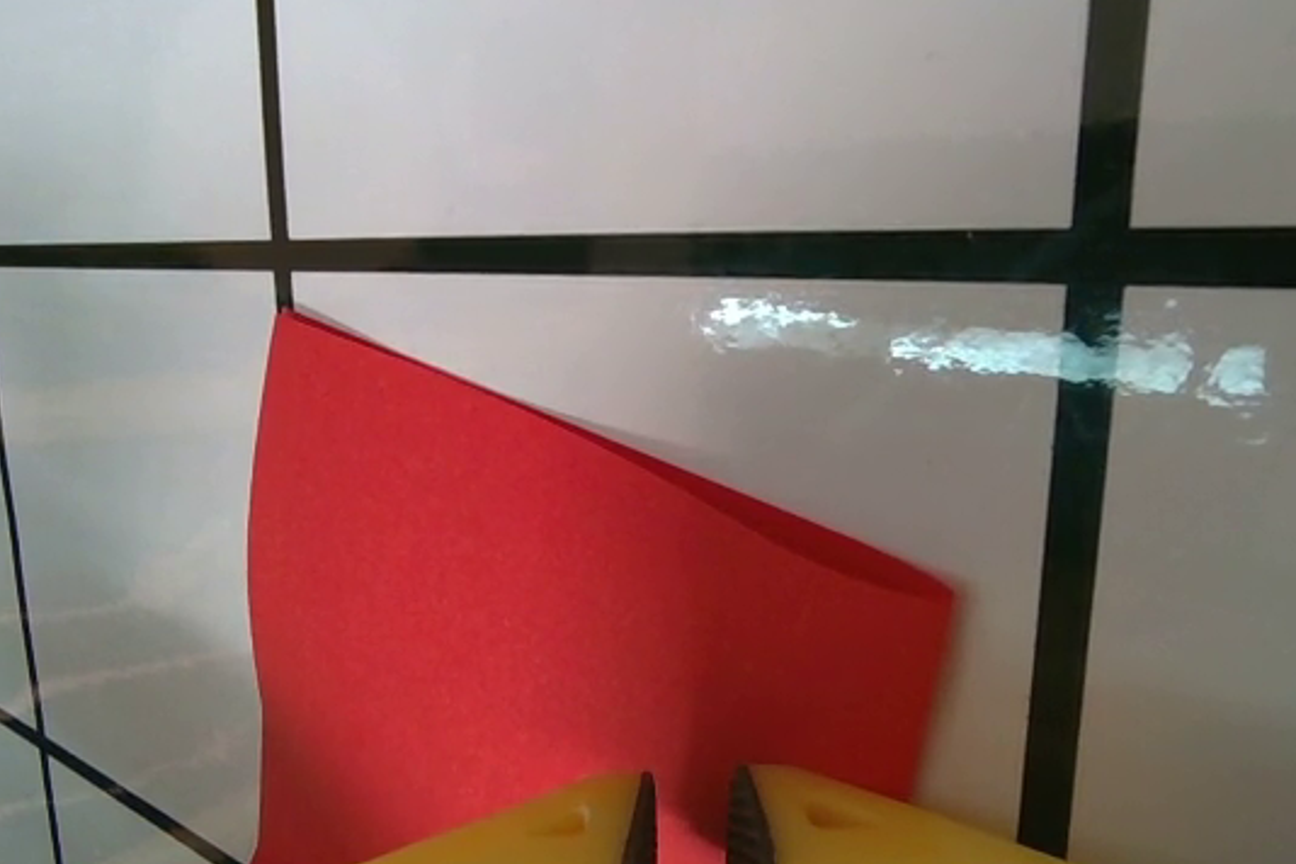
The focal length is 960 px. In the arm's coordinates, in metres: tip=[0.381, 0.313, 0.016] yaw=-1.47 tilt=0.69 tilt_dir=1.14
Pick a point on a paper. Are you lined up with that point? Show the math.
Paper: at (510, 600)
Going straight down, the gripper lands at: (716, 806)
Gap right in the image: about -0.026 m
Gap up in the image: about 0.018 m
Image right, in the arm's axes = (cos(yaw), sin(yaw)) = (cos(-1.47), sin(-1.47)) = (0.101, -0.995)
Image up, in the arm's axes = (-sin(yaw), cos(yaw)) = (0.995, 0.101)
Move = gap right * image right + gap up * image up = -0.026 * (0.101, -0.995) + 0.018 * (0.995, 0.101) = (0.015, 0.028) m
Goal = tip + move = (0.381, 0.313) + (0.015, 0.028) = (0.396, 0.341) m
Length of the move = sqrt(0.015^2 + 0.028^2) = 0.032 m
Lined up (within 0.02 m)? 0.032 >= 0.02, so no
